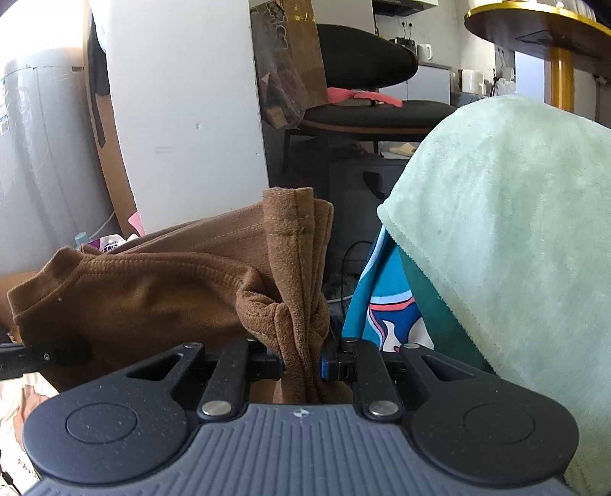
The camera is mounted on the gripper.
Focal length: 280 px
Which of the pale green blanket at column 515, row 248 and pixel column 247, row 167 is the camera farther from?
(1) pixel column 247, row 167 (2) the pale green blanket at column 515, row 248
1

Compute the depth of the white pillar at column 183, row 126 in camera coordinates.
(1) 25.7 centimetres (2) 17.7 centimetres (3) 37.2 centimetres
3

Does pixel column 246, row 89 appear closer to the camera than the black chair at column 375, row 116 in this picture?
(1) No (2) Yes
2

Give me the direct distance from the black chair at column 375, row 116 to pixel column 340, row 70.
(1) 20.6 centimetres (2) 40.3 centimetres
2

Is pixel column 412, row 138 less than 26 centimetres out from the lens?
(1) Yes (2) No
2

